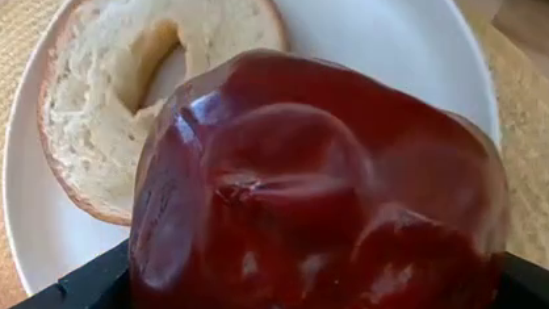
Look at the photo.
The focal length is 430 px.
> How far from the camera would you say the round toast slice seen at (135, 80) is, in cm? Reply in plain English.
From the viewpoint of this photo, the round toast slice seen at (135, 80) is 16.5 cm away.
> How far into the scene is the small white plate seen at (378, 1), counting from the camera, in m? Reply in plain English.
Along the camera's viewing axis, the small white plate seen at (378, 1) is 0.154 m out.
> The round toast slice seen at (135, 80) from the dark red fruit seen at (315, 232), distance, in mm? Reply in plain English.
Measured in 3D, the distance from the round toast slice seen at (135, 80) to the dark red fruit seen at (315, 232) is 126 mm.
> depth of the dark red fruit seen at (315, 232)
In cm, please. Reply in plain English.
From where the picture was taken, the dark red fruit seen at (315, 232) is about 6.2 cm away.
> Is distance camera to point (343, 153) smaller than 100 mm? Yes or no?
yes
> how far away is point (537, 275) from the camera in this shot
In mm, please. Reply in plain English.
The camera is separated from point (537, 275) by 78 mm.
